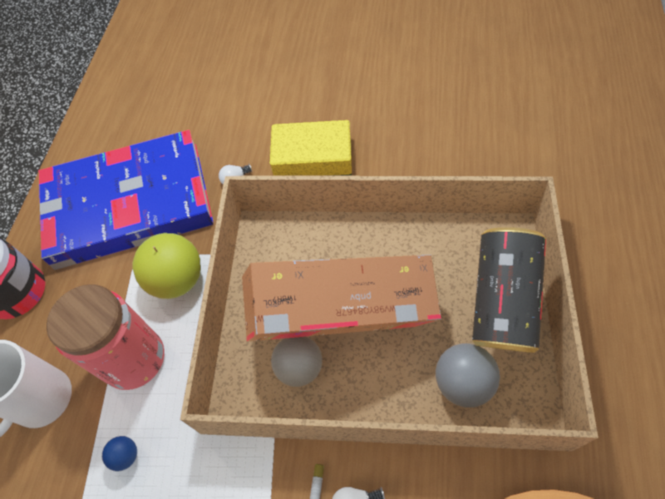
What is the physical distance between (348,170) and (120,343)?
371 millimetres

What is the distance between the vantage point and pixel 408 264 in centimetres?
58.6

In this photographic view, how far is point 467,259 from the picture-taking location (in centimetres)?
68.6

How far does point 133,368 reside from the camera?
0.591m

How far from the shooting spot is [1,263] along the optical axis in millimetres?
628

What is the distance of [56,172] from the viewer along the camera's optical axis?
2.505ft

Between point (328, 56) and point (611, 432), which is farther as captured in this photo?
point (328, 56)

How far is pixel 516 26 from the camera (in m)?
0.891

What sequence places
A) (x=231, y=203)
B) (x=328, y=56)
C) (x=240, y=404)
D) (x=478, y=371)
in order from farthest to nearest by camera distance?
(x=328, y=56) → (x=231, y=203) → (x=240, y=404) → (x=478, y=371)

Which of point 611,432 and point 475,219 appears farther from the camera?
point 475,219

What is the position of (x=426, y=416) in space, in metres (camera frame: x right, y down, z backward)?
(0.103, 0.182, -0.596)

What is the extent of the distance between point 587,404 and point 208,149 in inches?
23.40

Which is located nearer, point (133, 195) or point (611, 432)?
point (611, 432)

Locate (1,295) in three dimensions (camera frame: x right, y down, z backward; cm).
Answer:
(-39.1, 5.4, -64.4)

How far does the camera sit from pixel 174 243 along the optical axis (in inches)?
25.55

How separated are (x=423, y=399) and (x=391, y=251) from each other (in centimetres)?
19.1

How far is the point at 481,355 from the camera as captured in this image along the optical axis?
0.562 meters

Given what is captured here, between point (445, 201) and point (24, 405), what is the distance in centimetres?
53.3

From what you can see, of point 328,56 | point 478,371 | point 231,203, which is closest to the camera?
point 478,371

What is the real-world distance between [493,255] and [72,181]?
568 mm

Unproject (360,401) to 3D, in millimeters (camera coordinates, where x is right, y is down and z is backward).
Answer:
(31, 169, -609)

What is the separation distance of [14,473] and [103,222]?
0.309m

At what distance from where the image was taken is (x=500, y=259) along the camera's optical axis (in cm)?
55.0
